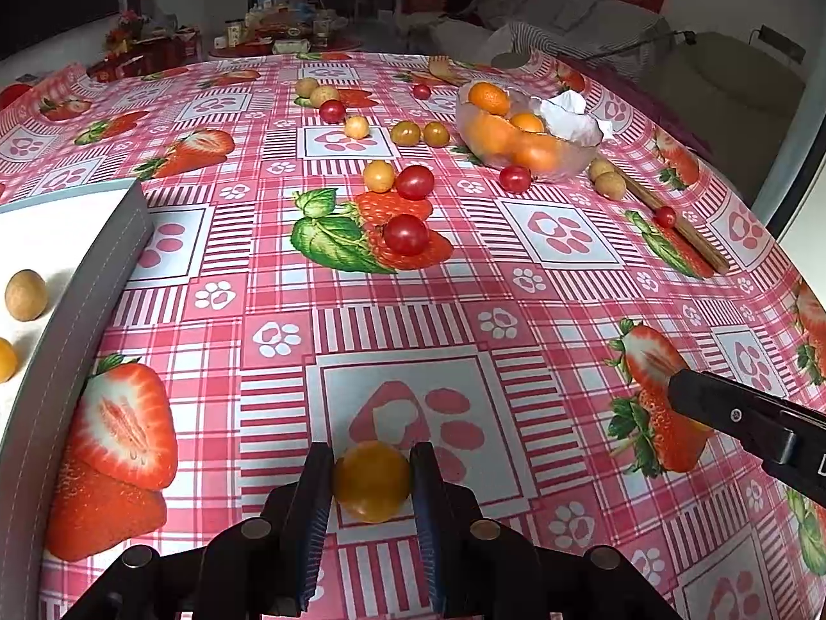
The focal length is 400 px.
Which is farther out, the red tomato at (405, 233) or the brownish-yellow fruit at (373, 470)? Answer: The red tomato.
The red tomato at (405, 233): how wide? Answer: 2.3 cm.
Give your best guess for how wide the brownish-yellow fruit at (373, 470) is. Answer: 2.3 cm.
